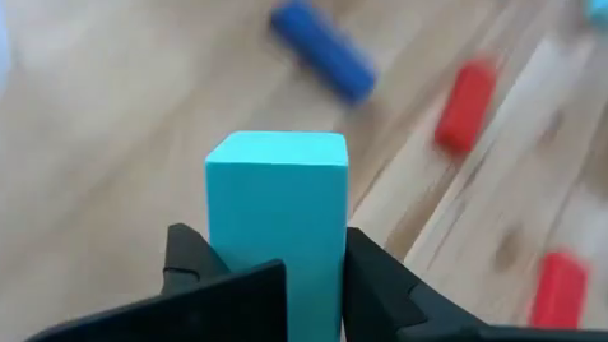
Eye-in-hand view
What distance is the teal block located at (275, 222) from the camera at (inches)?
Roughly 3.4 in from the viewpoint.
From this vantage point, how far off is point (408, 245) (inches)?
Roughly 10.4 in from the viewpoint.
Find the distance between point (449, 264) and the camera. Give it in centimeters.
Around 27.3 cm.
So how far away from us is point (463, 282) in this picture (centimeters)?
27.4 cm from the camera.
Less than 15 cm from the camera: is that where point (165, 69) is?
no
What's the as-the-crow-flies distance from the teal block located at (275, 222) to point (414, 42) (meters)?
About 0.260 m apart.
